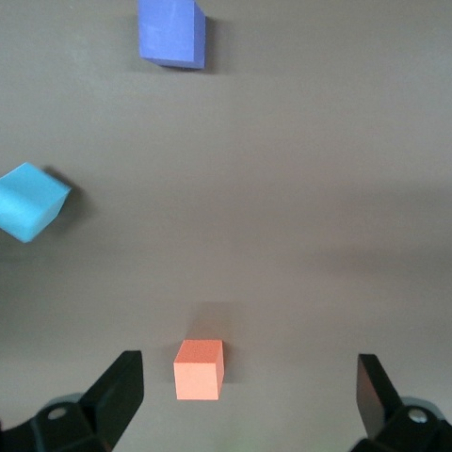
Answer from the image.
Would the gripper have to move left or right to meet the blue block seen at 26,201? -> Left, as far as I can tell.
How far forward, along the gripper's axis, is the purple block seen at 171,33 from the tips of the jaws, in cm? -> 25.3 centimetres.
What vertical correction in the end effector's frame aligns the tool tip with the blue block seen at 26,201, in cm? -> The up/down offset of the blue block seen at 26,201 from the tool axis, in the gripper's own frame, is 5.9 centimetres up.
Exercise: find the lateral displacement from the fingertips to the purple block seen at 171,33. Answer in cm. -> 10.0 centimetres to the left to line up with the purple block seen at 171,33.
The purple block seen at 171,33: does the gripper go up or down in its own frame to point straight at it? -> In the gripper's frame, the vertical direction toward the purple block seen at 171,33 is up.
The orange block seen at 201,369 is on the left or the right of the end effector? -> Confirmed: left.
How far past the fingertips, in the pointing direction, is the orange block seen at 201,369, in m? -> 0.331 metres ahead.
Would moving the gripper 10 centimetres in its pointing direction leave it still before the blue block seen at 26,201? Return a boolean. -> true
